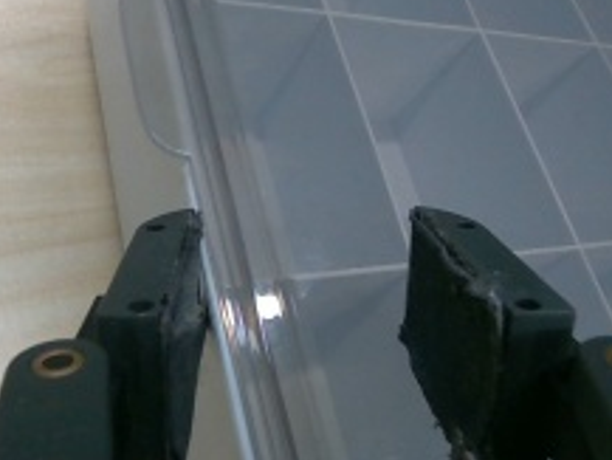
The z-distance from the camera to the spot at (9, 393) is 0.061 m.
The distance from the camera to the spot at (472, 246) is 0.088 m.
The distance from the camera to the spot at (133, 297) comes out to 0.073 m.
